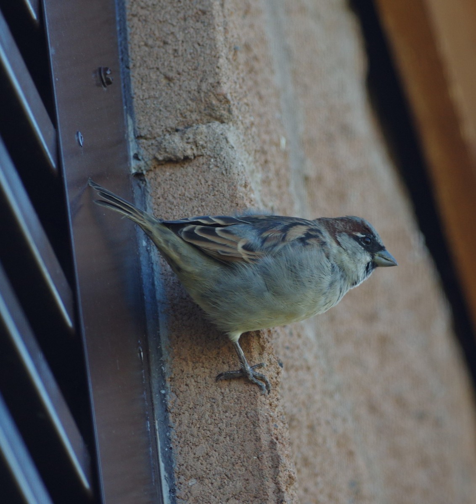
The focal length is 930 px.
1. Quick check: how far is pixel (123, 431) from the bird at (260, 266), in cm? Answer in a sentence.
Pixel (123, 431) and the bird at (260, 266) sit about 10.0 cm from each other.
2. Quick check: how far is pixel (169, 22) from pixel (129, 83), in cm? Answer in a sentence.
Pixel (169, 22) and pixel (129, 83) sit about 3.6 cm from each other.
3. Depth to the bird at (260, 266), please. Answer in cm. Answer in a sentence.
In camera coordinates, the bird at (260, 266) has a depth of 42.5 cm.
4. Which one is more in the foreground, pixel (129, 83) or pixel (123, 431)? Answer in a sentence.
Of pixel (129, 83) and pixel (123, 431), the one in front from the camera's view is pixel (123, 431).
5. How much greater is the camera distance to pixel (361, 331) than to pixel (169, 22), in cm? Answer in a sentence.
Pixel (361, 331) is more remote from the camera than pixel (169, 22) by 11.6 cm.
